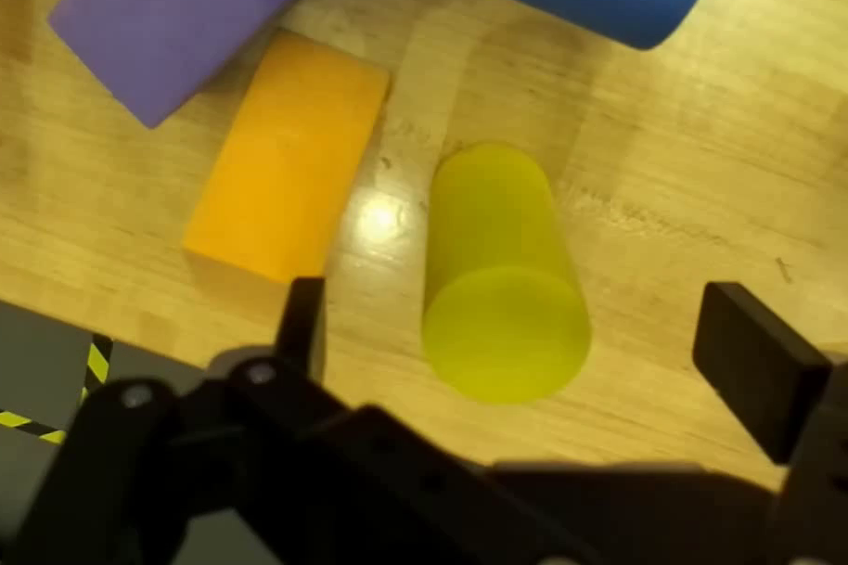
To bring the orange block @ (265, 218) to the yellow cylindrical block @ (505, 327), is the motion to the right or to the left in the image?
right
width of the yellow cylindrical block @ (505, 327) more than 5cm?
nope
In terms of width, is the orange block @ (265, 218) smaller than 7cm?
yep
From the yellow cylindrical block @ (505, 327), which vertical direction in the image leads to the orange block @ (265, 218)? Say up or down.
up
